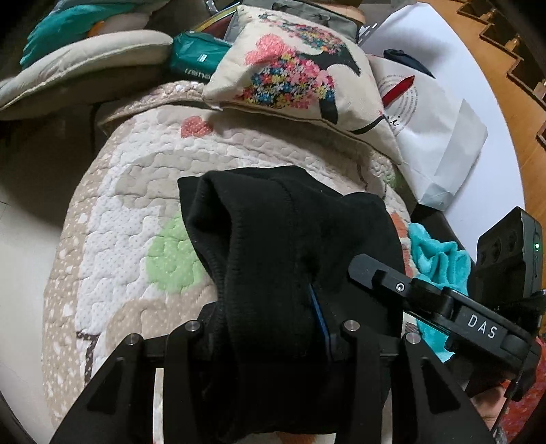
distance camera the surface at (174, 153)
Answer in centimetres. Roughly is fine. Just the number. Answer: 22
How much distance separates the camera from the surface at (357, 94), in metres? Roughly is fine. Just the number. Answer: 0.27
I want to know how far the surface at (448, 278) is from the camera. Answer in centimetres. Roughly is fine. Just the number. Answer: 33
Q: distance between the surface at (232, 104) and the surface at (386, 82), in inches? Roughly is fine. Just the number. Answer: 17
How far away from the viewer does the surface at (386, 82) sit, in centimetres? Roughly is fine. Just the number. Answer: 39
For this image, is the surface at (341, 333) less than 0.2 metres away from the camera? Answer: Yep
